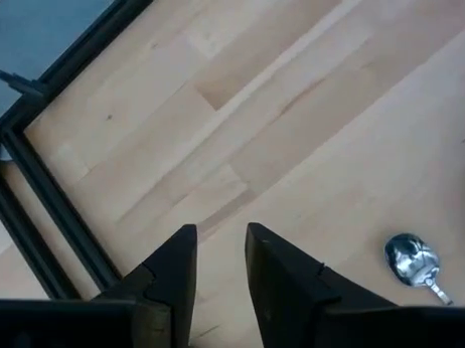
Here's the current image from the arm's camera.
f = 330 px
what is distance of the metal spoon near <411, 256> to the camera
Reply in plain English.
The z-distance from the camera to the metal spoon near <411, 256> is 27.5 centimetres.

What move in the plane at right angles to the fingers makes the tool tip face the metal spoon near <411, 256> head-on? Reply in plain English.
In the plane normal to the approach direction, the tool must move to align with the metal spoon near <411, 256> by 17.9 centimetres to the right and 9.7 centimetres down.

